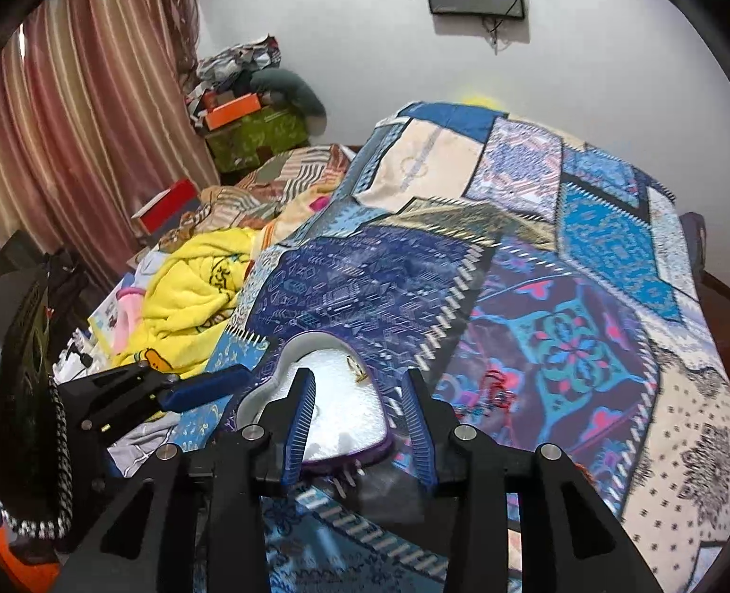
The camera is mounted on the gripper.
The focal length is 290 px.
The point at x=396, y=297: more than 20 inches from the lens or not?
No
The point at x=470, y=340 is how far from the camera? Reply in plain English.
8.5 inches or so.
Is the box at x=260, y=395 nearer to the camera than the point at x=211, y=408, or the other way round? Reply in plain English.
The box at x=260, y=395 is closer to the camera.
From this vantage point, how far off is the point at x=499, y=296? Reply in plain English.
8.9 inches.
